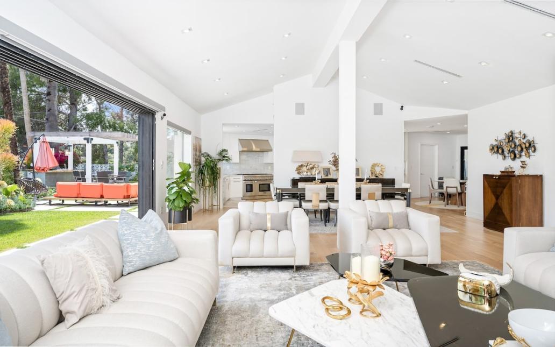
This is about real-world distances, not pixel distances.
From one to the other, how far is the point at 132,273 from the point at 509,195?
6199 millimetres

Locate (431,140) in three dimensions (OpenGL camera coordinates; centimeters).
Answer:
(574, 125, -1130)

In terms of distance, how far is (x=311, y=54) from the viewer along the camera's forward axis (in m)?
6.08

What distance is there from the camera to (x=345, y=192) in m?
4.48

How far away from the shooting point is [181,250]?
8.21 feet

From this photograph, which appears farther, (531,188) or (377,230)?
(531,188)

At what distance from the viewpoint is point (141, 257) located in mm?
2162

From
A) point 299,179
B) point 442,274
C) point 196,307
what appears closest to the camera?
point 196,307

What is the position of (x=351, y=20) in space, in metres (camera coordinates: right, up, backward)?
(0.95, 1.96, -3.89)

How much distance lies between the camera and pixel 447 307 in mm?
1513

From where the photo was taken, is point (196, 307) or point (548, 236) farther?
point (548, 236)

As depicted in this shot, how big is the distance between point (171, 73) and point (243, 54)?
1210 millimetres

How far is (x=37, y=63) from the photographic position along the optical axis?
8.15 ft

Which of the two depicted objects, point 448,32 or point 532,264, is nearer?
point 532,264

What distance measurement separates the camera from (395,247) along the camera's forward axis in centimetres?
332

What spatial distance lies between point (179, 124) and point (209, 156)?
6.88 feet

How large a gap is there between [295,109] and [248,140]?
3.89 meters

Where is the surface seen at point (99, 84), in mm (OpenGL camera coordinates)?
(-1932, 961, -3277)

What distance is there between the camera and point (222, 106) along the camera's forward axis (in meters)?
8.40

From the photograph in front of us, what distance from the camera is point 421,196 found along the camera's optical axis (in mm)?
11406

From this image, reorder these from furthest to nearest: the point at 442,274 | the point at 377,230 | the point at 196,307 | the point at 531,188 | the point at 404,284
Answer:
the point at 531,188
the point at 377,230
the point at 404,284
the point at 442,274
the point at 196,307

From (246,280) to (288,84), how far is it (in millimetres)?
6021

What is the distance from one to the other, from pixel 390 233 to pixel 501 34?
3.02 m
